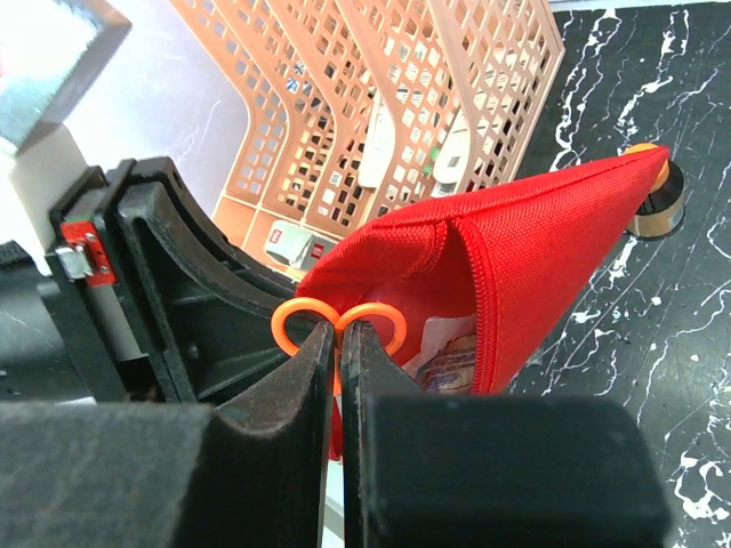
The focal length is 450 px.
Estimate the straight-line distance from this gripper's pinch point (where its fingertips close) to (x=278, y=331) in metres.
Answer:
0.021

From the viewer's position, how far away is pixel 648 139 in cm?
37.9

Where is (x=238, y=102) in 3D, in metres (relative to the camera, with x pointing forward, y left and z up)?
(0.607, 0.174, 0.239)

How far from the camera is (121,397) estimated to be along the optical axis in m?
0.146

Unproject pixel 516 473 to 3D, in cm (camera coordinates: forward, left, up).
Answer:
(3.1, -1.0, -1.3)

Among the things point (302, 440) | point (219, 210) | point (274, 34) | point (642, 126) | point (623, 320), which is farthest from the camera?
point (219, 210)

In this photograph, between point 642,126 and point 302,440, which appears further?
point 642,126

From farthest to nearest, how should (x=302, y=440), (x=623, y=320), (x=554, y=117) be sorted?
(x=554, y=117) > (x=623, y=320) > (x=302, y=440)

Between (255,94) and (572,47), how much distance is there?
36.1cm

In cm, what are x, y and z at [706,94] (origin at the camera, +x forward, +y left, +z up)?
(36.1, -27.6, 15.0)

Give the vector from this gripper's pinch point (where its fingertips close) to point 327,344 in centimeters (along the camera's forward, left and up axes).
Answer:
(-2.9, 0.2, -0.1)

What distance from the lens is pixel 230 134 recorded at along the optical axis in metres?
0.615

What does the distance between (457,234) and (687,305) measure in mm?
300

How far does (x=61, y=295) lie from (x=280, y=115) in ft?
1.672

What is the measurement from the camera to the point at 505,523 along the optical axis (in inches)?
1.14

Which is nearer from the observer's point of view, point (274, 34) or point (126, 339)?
point (126, 339)

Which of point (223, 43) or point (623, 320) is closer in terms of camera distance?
point (623, 320)

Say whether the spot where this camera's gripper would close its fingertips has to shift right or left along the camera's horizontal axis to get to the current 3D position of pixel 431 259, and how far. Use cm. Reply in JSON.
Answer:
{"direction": "right", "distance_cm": 2.7}

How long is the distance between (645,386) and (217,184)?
1.812ft

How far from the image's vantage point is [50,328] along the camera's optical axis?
141 mm

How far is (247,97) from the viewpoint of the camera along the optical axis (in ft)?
1.806

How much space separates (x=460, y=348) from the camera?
0.173 metres

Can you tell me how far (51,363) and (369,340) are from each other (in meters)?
0.106

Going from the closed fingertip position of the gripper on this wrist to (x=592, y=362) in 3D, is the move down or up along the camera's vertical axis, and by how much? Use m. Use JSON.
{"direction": "down", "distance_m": 0.052}

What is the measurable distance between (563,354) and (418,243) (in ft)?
1.001

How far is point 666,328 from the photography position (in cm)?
34.2

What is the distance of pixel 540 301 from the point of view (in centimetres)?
14.6
